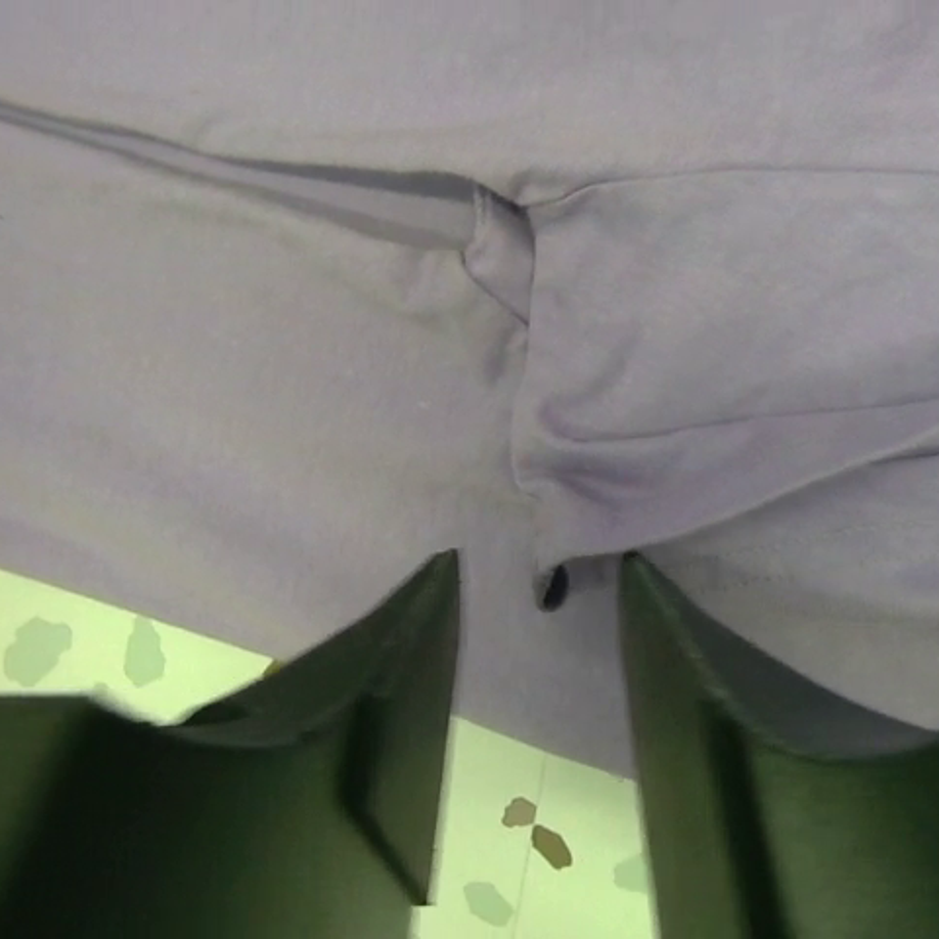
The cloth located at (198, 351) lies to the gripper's left.
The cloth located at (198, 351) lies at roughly 19.5 cm from the camera.
